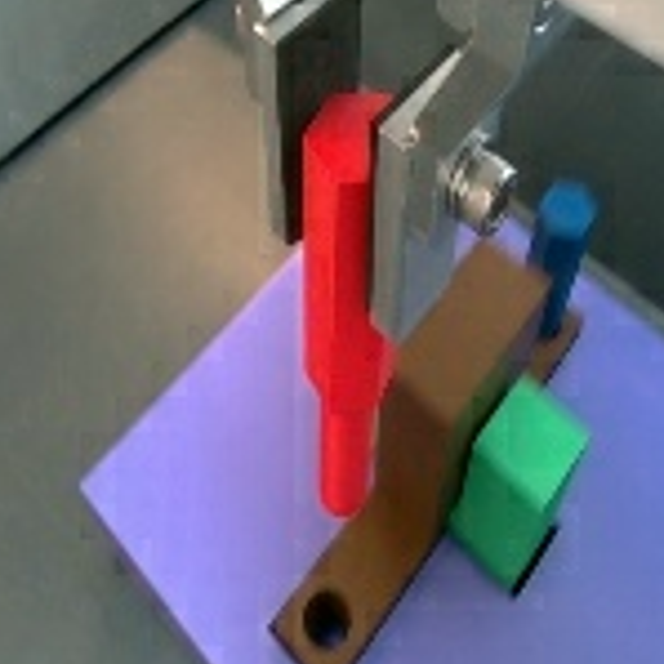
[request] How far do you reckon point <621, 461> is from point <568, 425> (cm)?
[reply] 7.1 cm
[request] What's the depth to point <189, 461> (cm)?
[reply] 31.1 cm
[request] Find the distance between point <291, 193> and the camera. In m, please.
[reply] 0.152 m
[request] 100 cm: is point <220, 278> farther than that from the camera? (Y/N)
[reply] N
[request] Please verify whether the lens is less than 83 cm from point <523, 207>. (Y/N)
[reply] Y
